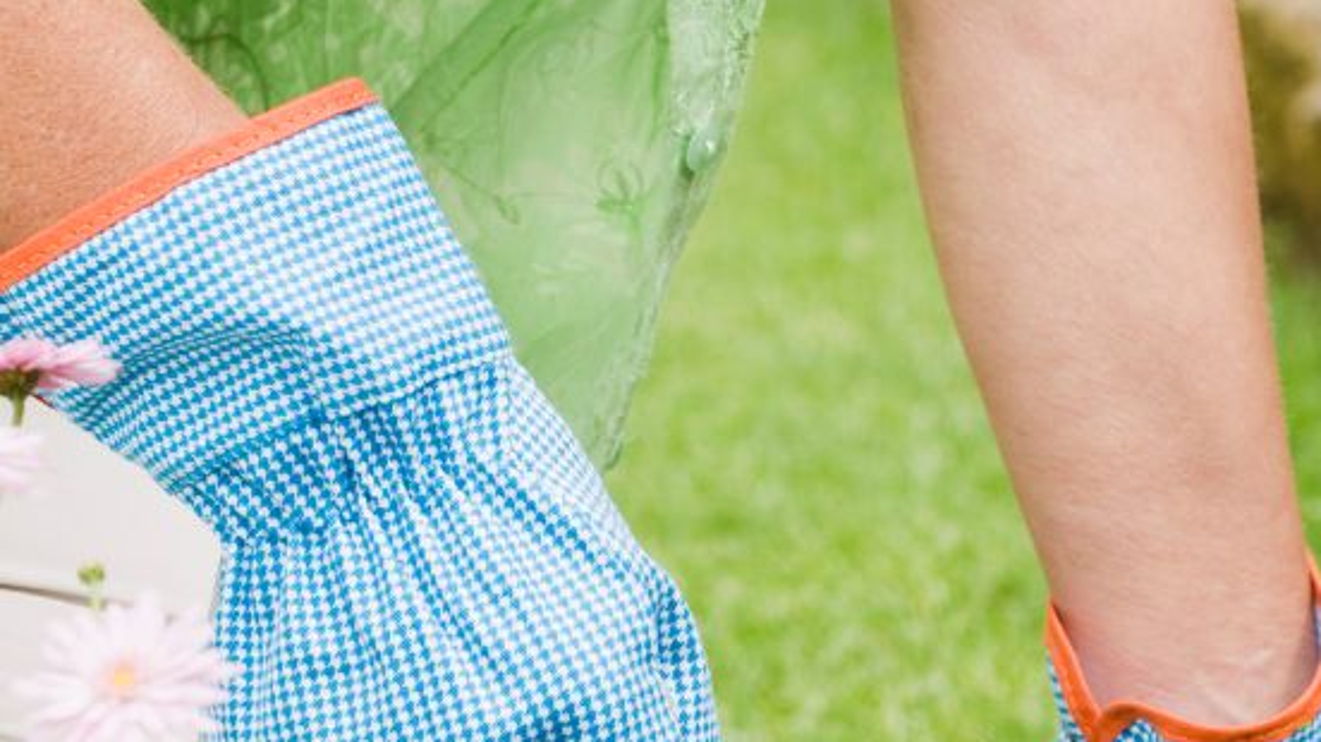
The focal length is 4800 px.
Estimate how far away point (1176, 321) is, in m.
1.259
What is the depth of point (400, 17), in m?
1.365
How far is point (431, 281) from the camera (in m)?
1.046
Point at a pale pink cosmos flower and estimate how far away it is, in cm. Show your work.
Pixel: (123, 683)
Edge pixels: (25, 728), (211, 647)
Size in the image = √((211 - 25)² + (728 - 647)²) = 203 px
Physical size ≈ 3.7 cm
Depth = focal length × physical size / size in the image = 4800 × 3.7 / 203 = 87.5 cm
